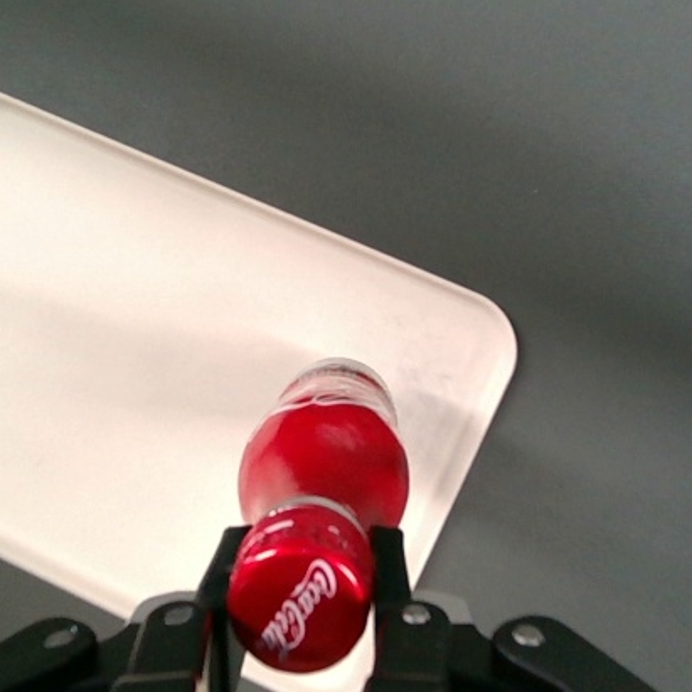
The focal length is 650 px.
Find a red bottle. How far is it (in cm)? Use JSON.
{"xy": [324, 468], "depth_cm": 17.1}
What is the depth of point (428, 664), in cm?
9.5
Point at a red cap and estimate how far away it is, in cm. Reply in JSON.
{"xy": [300, 586], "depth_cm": 11.9}
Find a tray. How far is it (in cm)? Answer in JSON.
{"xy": [88, 324], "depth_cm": 39.9}
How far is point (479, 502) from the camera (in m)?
0.381
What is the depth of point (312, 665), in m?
0.123
